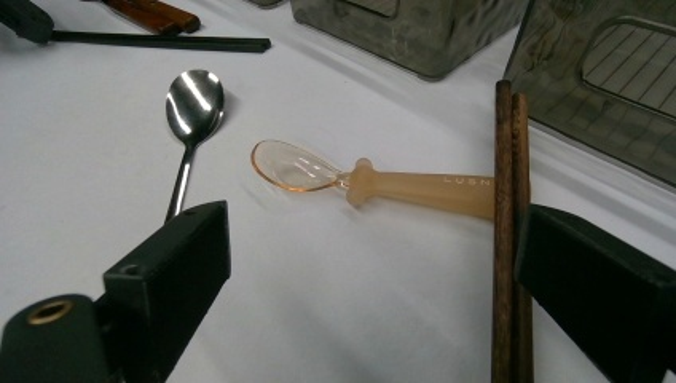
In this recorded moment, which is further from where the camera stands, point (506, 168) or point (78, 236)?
point (78, 236)

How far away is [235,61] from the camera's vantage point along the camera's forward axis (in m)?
0.260

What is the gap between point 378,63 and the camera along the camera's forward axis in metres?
0.243

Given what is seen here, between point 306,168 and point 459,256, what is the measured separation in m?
0.088

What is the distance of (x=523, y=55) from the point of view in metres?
0.176

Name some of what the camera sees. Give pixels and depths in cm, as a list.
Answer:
- wooden chopsticks (507, 240): 12.8 cm

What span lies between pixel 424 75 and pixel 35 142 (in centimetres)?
25.2

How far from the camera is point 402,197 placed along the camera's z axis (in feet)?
0.532

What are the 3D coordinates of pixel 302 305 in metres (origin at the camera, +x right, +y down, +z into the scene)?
(-0.014, 0.046, 0.139)

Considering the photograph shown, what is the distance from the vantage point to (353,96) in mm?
221

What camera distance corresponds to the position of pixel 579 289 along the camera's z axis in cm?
7.6

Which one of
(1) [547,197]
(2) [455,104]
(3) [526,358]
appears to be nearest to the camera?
(3) [526,358]

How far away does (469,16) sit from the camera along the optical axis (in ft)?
0.677

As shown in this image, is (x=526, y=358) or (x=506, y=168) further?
(x=506, y=168)

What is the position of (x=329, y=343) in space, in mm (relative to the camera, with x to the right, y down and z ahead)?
(-3, 57, 129)

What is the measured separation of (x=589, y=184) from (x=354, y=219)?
0.376ft

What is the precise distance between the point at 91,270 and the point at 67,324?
12.9 centimetres

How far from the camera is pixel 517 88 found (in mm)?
189
